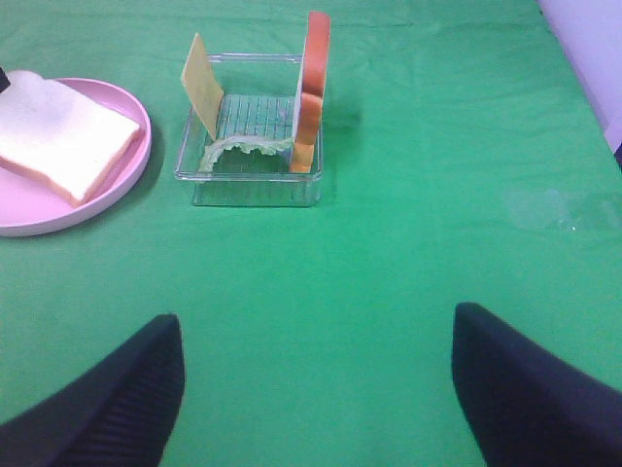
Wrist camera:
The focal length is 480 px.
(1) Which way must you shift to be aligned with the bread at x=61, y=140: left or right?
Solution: Pretty sure it's left.
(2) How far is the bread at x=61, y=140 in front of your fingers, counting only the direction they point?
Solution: 374 millimetres or so.
